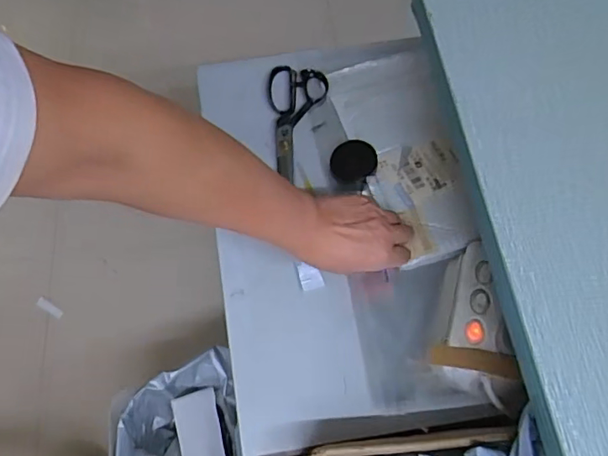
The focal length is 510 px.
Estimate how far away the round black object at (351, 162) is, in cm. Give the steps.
Edge pixels: (329, 162), (378, 162)
True size: about 5.7 cm
Size in the image = 378 - 329 = 49 px
Depth = focal length * true size / size in the image = 510 * 5.7 / 49 = 59.3 cm
